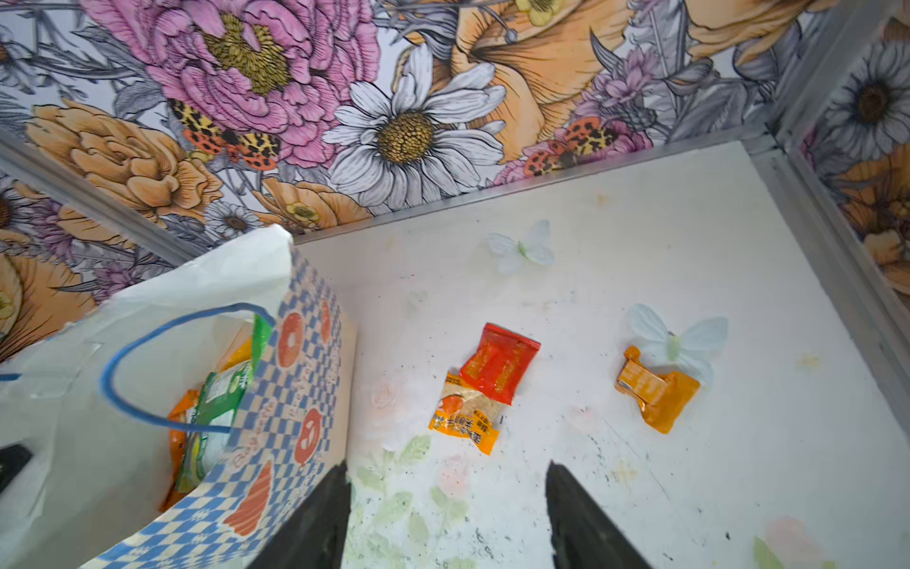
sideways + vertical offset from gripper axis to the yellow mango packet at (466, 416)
right by 1.2 in; down by 9.0 in
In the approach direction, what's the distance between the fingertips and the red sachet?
10.9 in
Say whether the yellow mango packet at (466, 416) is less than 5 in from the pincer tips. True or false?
false
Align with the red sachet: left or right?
right
